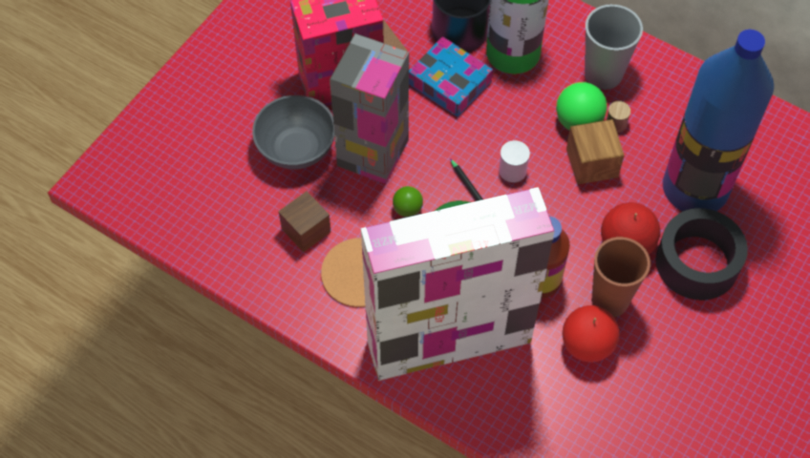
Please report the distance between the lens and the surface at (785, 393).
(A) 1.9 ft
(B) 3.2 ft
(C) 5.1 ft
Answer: (C) 5.1 ft
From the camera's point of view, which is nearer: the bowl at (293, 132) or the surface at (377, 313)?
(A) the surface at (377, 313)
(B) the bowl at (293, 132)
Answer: (A) the surface at (377, 313)
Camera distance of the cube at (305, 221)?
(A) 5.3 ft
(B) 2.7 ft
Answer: (A) 5.3 ft
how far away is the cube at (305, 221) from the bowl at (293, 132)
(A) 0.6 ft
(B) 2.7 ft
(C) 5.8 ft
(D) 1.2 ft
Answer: (A) 0.6 ft
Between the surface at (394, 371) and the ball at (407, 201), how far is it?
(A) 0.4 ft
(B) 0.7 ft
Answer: (B) 0.7 ft
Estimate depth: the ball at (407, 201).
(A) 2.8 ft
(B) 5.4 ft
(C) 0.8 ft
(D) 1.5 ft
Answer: (B) 5.4 ft
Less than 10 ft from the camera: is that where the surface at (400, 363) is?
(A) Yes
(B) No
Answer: (A) Yes
